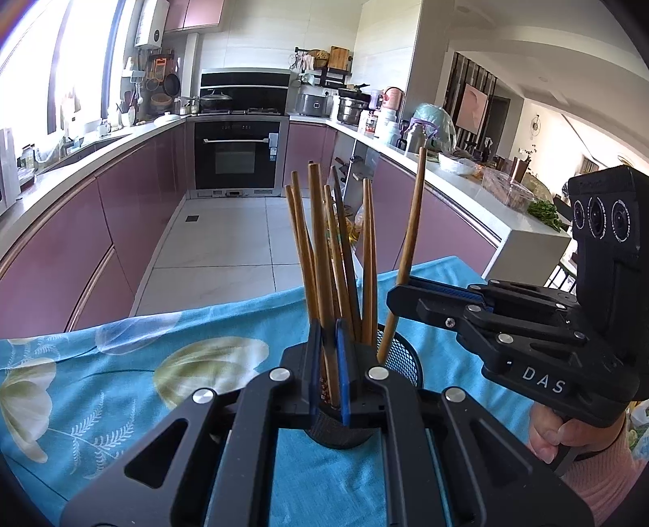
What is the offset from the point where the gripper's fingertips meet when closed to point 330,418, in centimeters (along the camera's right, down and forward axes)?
(0.3, 6.4, 0.6)

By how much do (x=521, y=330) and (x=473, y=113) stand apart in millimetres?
3983

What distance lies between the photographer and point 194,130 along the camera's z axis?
1.70 meters

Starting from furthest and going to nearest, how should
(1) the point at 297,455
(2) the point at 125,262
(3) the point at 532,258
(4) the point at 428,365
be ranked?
(2) the point at 125,262
(3) the point at 532,258
(4) the point at 428,365
(1) the point at 297,455

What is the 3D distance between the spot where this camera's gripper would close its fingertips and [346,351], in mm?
37

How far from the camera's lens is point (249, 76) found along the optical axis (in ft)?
6.09

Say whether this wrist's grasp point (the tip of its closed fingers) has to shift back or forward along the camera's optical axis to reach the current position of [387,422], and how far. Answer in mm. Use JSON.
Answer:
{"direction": "back", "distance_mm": 71}

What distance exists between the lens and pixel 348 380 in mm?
78

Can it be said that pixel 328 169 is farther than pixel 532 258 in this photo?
Yes

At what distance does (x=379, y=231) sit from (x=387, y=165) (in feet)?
1.12

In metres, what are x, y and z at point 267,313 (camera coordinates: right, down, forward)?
(-0.073, 0.064, 0.301)

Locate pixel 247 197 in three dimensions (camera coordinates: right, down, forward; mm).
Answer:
(-757, -620, 2252)

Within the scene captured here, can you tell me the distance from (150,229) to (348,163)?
1399mm

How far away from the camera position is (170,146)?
1.46 metres

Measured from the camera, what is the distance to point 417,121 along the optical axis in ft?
3.66

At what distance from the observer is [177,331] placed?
0.799 feet

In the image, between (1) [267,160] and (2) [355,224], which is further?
(1) [267,160]

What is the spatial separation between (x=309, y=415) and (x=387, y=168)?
121.2cm

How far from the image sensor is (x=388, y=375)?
78mm

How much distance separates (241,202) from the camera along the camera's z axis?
7.049ft

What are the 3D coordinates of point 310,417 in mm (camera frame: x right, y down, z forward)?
(-5, 48, 67)

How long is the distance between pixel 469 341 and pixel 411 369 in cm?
8.9

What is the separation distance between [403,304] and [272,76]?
264.3cm

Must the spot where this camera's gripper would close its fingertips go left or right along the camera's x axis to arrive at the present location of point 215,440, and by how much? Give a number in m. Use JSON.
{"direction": "left", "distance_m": 0.033}

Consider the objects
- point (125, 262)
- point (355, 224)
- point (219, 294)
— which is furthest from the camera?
point (355, 224)

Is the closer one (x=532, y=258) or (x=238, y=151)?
(x=532, y=258)

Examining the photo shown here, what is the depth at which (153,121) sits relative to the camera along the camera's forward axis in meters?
1.48
